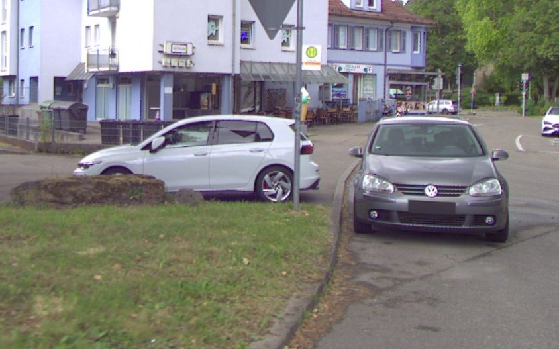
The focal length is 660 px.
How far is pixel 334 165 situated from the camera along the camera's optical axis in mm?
17797

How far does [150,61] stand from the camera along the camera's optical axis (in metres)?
29.0

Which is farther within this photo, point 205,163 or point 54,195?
point 205,163

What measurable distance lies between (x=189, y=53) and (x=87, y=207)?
23.1m

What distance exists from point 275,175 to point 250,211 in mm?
2971

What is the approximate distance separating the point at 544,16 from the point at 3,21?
162 feet

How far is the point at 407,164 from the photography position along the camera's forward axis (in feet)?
27.3

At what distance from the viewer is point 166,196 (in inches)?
374

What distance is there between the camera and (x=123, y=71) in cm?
3291

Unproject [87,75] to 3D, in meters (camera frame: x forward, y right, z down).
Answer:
(33.43, -10.12, -4.98)

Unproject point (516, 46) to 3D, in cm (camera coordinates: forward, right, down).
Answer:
(7059, 2287, -1238)

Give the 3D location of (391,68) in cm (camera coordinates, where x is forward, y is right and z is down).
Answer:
(5166, 815, -771)

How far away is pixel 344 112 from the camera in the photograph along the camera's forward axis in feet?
136

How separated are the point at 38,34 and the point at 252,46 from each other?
1208 centimetres

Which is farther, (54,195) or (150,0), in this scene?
(150,0)

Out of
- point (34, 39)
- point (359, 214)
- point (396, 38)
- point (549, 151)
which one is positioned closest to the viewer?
point (359, 214)

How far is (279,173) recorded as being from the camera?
11.0 meters

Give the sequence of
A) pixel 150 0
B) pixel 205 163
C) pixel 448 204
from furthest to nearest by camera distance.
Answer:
pixel 150 0, pixel 205 163, pixel 448 204

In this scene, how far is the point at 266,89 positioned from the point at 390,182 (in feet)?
135

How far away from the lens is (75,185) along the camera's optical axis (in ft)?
28.3

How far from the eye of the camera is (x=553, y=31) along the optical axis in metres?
65.9

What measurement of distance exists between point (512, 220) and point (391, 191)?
8.71 ft

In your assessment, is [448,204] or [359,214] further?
[359,214]
